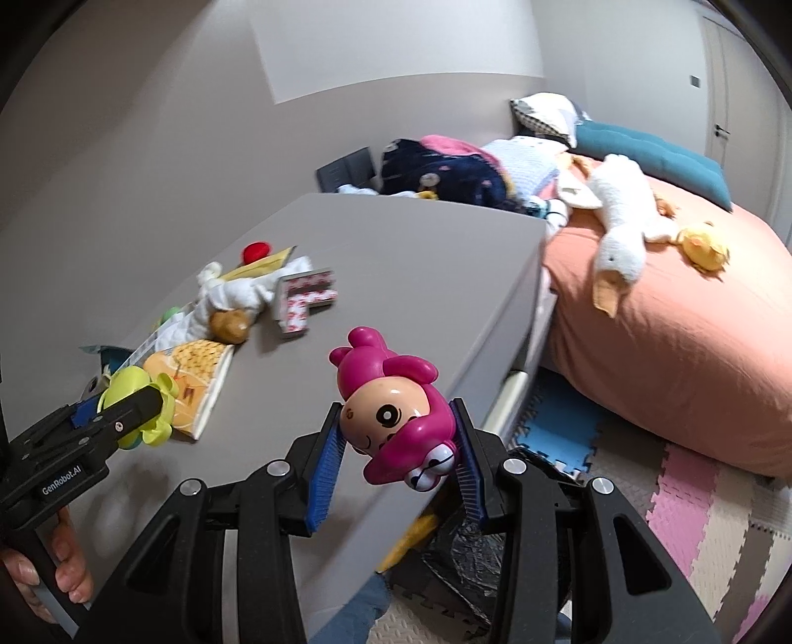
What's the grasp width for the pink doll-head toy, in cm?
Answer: The breadth of the pink doll-head toy is about 3.7 cm.
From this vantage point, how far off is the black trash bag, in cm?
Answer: The black trash bag lies at roughly 64.1 cm from the camera.
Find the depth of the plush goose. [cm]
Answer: The depth at the plush goose is 64.3 cm.
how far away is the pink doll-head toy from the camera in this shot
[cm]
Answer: From where the picture was taken, the pink doll-head toy is about 9.4 cm away.
